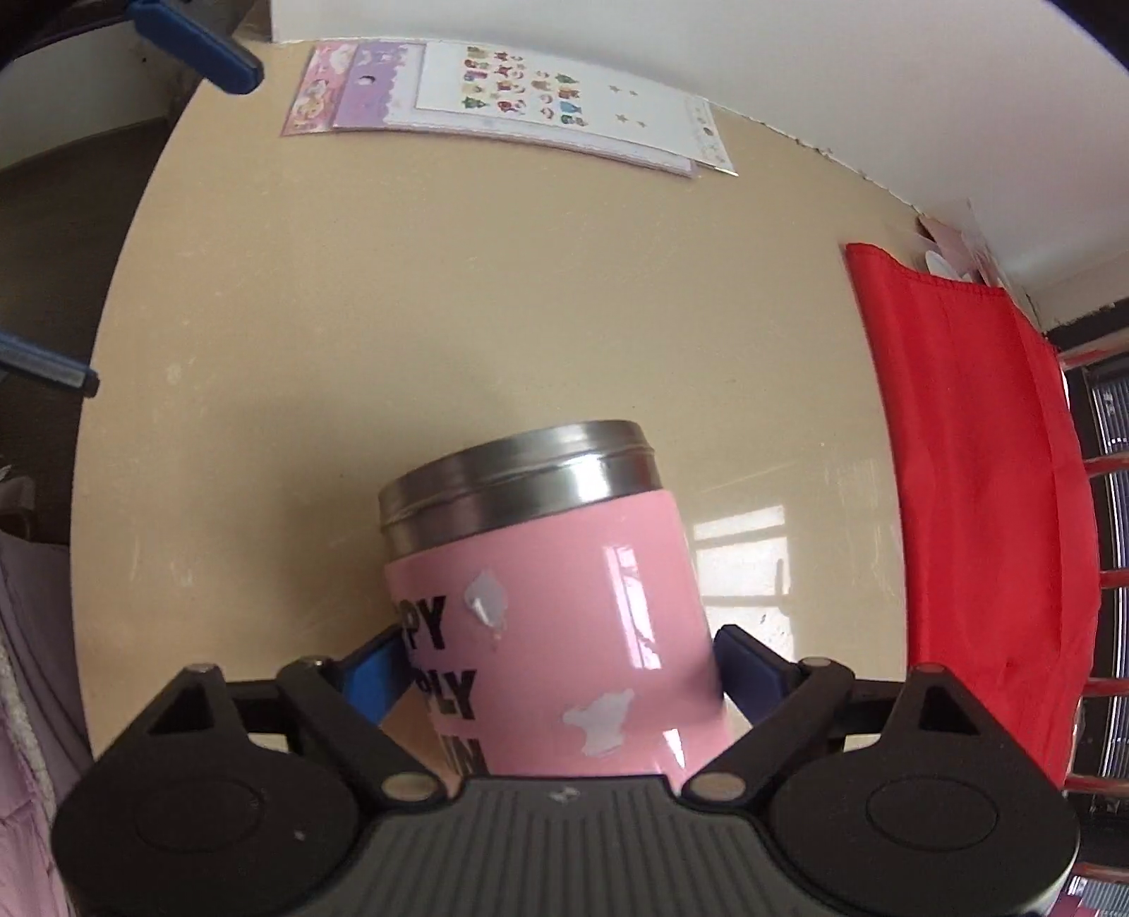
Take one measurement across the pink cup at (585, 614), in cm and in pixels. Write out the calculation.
Physical size ≈ 6.6 cm
Edges: (411, 660), (696, 586)
Size in pixels = √((696 - 411)² + (660 - 586)²) = 294 px
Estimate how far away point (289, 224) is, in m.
0.169
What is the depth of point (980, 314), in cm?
30.0
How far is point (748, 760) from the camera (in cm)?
6.2
